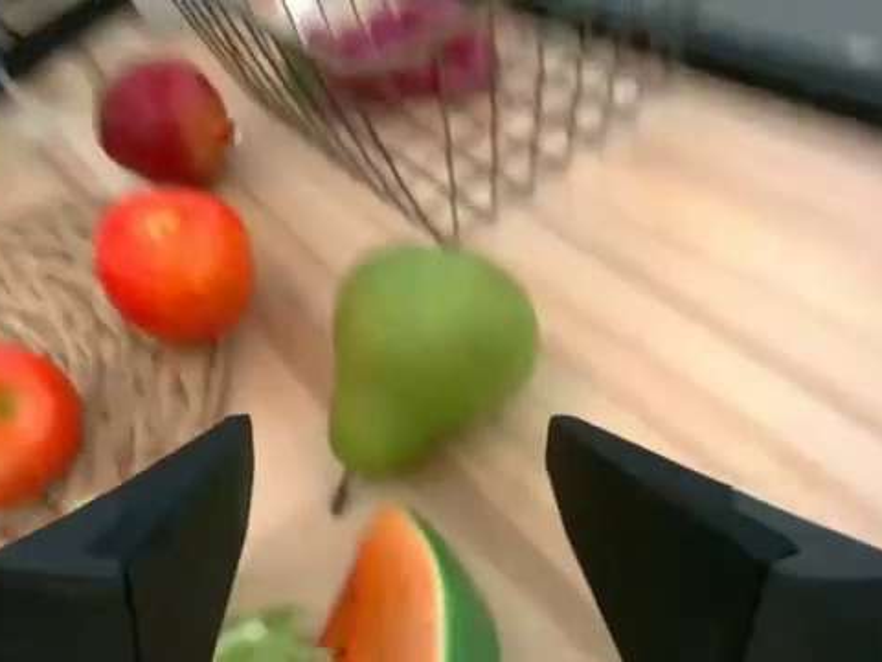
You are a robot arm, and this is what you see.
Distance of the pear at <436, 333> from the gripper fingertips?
Approximately 0.097 metres
